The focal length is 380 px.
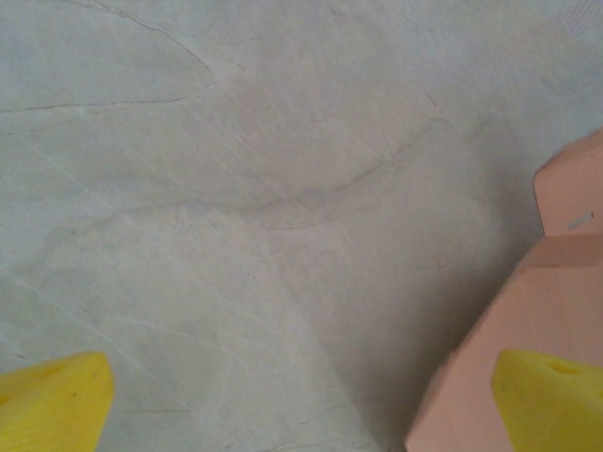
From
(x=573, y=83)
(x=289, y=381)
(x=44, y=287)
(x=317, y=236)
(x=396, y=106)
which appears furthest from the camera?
(x=573, y=83)

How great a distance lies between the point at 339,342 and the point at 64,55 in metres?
0.172

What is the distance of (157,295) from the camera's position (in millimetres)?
148

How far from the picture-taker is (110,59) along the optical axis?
15.3 centimetres

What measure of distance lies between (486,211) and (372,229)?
0.117 m

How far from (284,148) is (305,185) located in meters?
0.021

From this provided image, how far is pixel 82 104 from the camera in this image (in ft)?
0.476

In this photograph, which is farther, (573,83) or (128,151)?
(573,83)

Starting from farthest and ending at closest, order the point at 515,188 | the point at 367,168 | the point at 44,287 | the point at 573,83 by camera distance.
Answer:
the point at 573,83 > the point at 515,188 > the point at 367,168 > the point at 44,287

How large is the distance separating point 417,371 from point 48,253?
19.2cm

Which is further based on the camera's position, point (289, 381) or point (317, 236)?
point (317, 236)

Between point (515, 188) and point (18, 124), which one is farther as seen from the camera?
point (515, 188)

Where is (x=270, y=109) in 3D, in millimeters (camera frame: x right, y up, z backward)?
(-16, 59, -192)

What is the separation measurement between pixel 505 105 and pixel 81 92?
1.040 feet

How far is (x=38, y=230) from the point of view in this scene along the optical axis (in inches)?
5.14

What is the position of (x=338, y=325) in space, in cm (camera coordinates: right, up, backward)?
(1.9, -5.0, -19.2)

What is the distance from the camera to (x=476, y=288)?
25.8 cm

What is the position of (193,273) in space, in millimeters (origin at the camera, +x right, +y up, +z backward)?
(-45, -20, -157)

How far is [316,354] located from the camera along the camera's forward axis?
183 mm

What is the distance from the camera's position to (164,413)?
0.142 m

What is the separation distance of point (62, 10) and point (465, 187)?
0.251 metres

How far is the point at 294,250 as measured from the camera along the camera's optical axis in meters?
0.186

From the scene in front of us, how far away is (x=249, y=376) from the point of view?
0.163 meters
